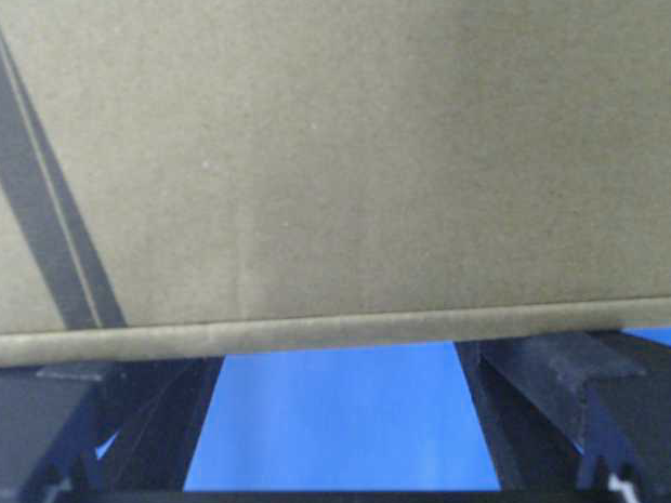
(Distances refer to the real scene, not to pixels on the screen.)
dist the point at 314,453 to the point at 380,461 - 35 millimetres.
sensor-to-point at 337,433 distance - 363 millimetres.
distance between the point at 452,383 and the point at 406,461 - 49 millimetres.
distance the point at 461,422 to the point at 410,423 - 27 millimetres.
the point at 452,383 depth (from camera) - 361 millimetres.
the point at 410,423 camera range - 365 millimetres.
